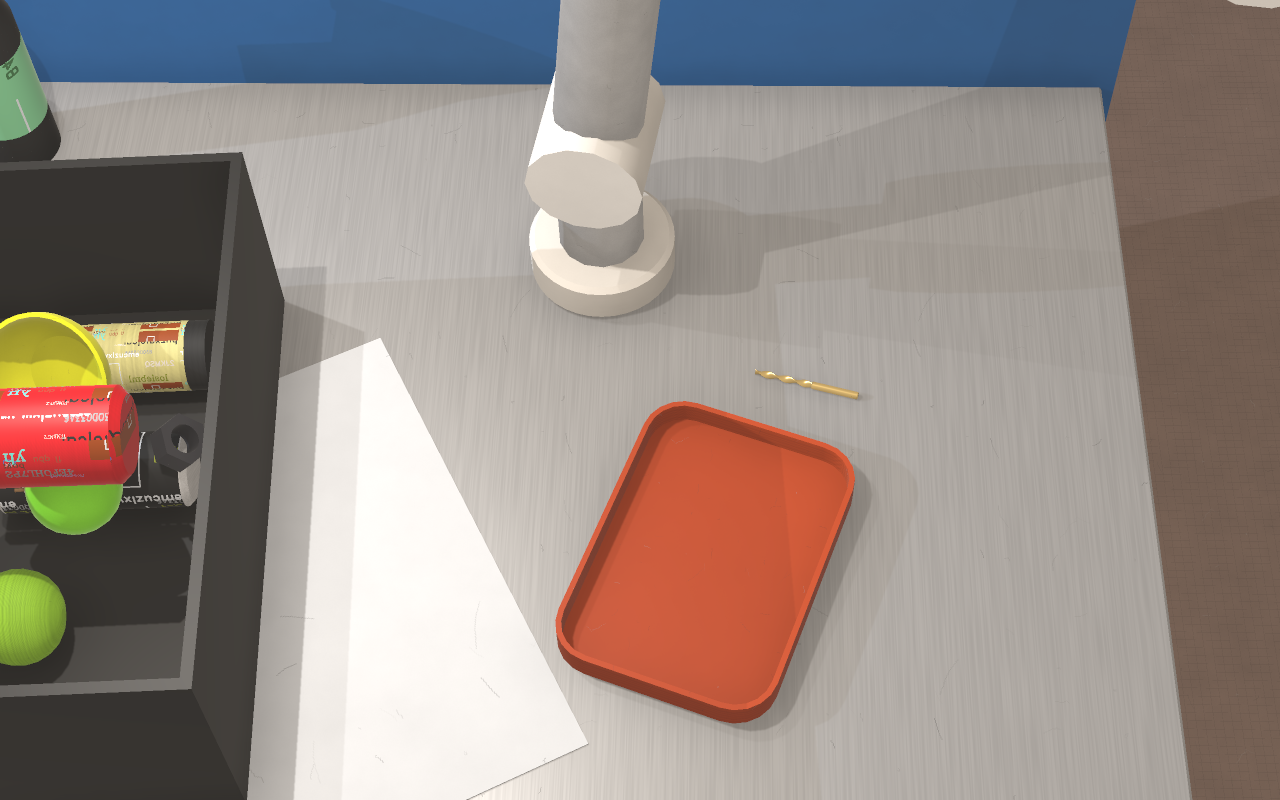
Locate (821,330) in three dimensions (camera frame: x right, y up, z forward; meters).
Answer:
(0.134, 0.051, 1.496)

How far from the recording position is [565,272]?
1487 mm

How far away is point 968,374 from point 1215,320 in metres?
0.87

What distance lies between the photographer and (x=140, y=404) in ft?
4.82

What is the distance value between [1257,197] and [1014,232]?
35.60 inches

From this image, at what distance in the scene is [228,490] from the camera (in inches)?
50.63

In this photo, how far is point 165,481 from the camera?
1382mm

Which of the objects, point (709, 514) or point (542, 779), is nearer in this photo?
point (542, 779)

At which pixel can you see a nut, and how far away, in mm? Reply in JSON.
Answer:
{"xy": [168, 449], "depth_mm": 1359}

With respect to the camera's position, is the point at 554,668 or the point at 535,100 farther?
the point at 535,100

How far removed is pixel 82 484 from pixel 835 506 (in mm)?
504

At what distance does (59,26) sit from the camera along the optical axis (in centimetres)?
159.6

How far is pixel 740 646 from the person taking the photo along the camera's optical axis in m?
1.35

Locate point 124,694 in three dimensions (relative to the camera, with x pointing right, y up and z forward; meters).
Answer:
(-0.295, -0.168, 1.162)

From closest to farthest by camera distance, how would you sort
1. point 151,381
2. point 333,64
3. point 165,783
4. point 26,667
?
1. point 165,783
2. point 26,667
3. point 151,381
4. point 333,64

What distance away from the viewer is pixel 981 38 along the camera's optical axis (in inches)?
62.12

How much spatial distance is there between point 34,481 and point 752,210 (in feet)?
1.91

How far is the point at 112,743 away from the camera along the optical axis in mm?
1217
